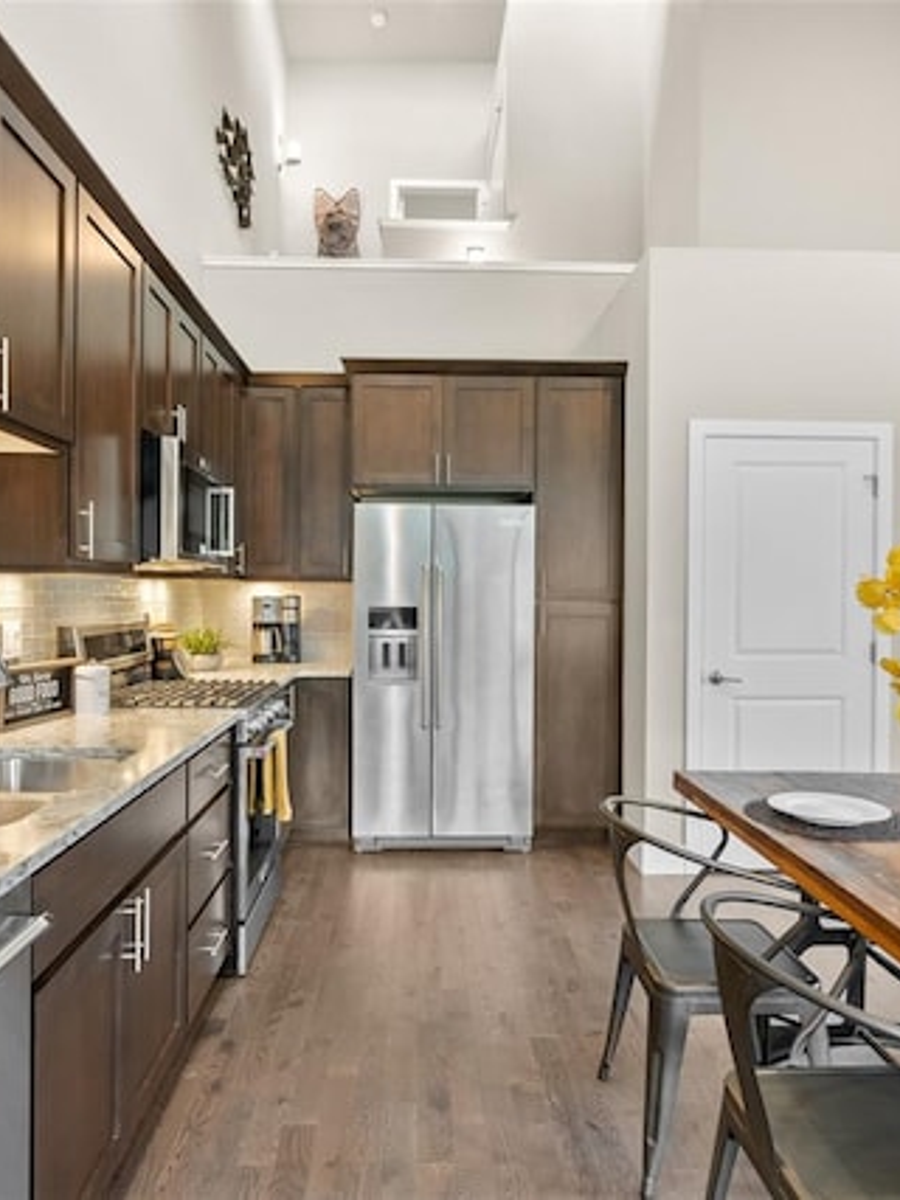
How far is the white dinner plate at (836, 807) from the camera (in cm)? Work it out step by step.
Endpoints: (764, 801), (892, 816)
Actual span ≈ 30.9 cm
Span in pixels = √((892 − 764)² + (816 − 801)²) = 129 px
Focal length ≈ 840 px
Distance from the camera = focal length × actual span ÷ span in pixels = 840 × 30.9 ÷ 129 = 201.2 cm
